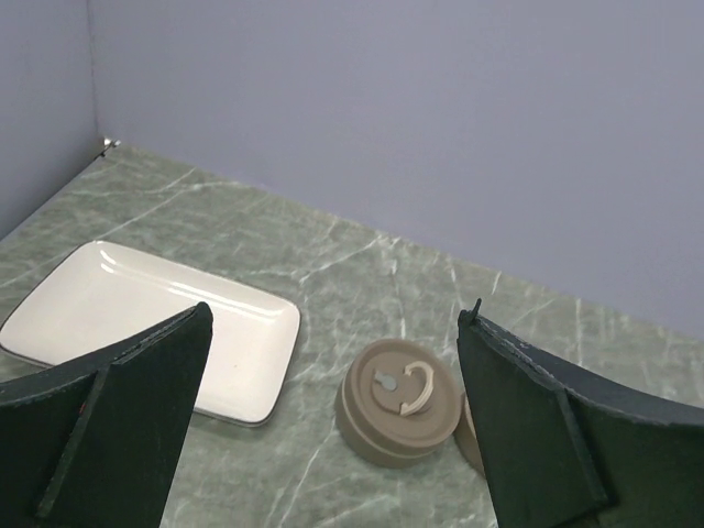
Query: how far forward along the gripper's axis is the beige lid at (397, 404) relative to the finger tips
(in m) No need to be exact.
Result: 0.08 m
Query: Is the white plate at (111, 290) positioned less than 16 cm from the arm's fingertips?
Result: nope
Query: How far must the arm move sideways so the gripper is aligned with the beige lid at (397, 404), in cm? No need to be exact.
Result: right: 5 cm
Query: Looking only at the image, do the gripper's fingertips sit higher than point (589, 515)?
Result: yep
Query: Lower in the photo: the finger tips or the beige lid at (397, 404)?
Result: the beige lid at (397, 404)
